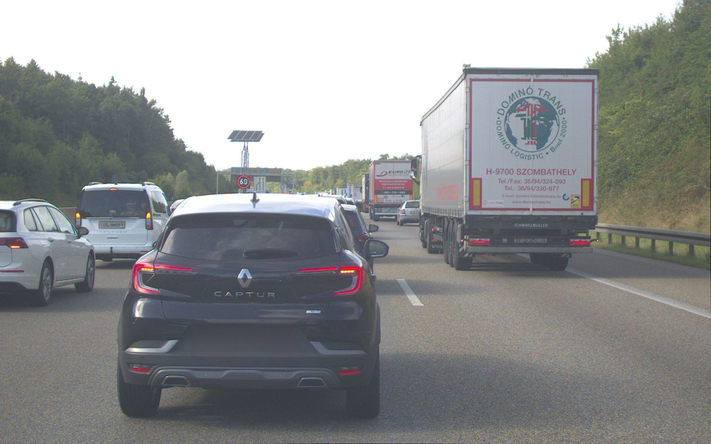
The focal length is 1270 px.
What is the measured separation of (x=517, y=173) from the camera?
2391 cm

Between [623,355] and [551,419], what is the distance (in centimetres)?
384

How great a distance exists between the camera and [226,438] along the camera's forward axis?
820 centimetres

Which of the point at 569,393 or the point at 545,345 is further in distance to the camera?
the point at 545,345

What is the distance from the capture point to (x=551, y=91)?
23.9 m

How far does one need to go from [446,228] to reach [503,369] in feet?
75.1

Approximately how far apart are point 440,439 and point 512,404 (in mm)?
1458

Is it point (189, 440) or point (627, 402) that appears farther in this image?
point (627, 402)

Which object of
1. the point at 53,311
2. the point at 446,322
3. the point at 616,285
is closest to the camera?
the point at 446,322

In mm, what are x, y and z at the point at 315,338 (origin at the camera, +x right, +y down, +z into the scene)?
(-238, 763, 8020)

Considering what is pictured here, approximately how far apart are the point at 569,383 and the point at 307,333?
3.51 metres

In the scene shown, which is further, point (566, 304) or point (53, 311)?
point (566, 304)

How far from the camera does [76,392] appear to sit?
1002 centimetres

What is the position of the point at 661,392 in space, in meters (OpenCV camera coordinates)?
(2.50, 1.41, 10.28)

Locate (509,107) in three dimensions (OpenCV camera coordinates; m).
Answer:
(2.95, -2.05, 23.89)

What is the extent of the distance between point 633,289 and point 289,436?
14.3 metres

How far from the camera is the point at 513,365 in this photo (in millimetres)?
11791

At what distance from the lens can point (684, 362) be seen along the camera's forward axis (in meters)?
12.1

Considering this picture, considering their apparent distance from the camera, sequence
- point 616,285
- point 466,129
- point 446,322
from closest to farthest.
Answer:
point 446,322
point 616,285
point 466,129

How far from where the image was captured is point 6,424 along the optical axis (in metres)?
8.59

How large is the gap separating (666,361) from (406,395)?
3382mm

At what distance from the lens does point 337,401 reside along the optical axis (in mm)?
8682

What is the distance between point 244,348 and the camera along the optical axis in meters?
8.00
